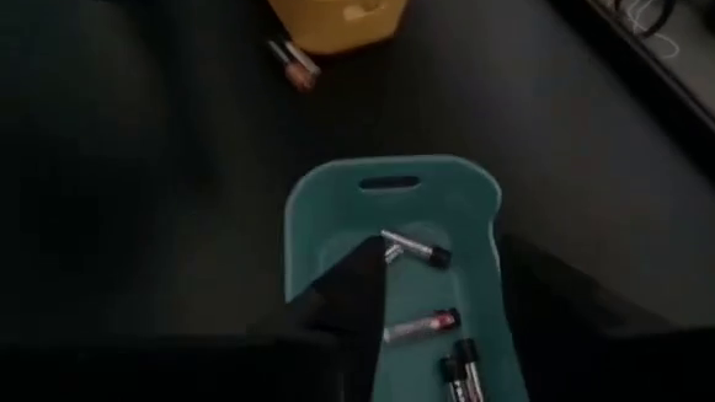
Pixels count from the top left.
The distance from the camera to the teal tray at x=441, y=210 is 22.8 cm.
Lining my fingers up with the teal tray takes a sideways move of 1.4 cm to the right.
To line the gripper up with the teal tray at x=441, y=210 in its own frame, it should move 1.4 cm to the right and 3.9 cm down.
